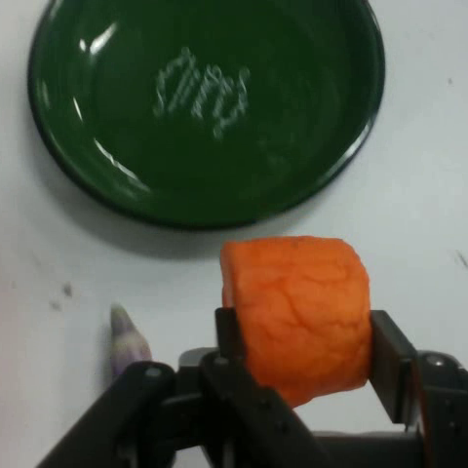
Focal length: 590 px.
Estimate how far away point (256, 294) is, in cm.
16.9
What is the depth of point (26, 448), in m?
0.344
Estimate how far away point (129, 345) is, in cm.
32.6
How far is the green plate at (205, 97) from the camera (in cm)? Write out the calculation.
Actual size ≈ 20.9 cm
Edge pixels: (33, 114), (375, 114)
Size in pixels = 375 − 33 = 342 px
Depth = focal length × actual size / size in pixels = 590 × 20.9 / 342 = 36.1 cm
